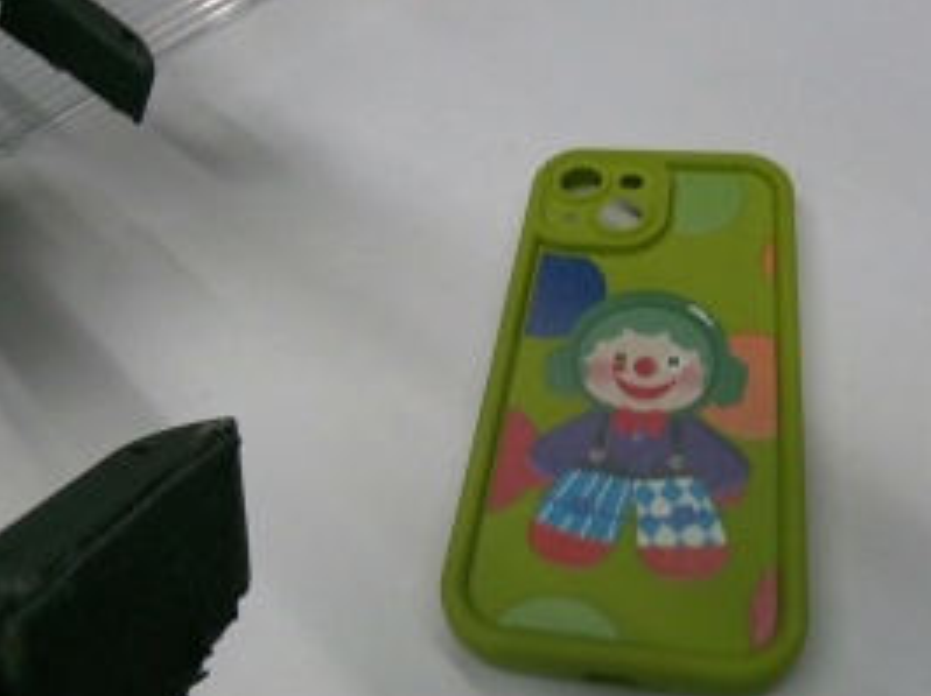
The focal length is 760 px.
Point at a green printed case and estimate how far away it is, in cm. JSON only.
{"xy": [624, 578], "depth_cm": 15.8}
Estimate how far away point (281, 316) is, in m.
0.225
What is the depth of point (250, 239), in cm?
24.5
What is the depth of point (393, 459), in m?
0.193
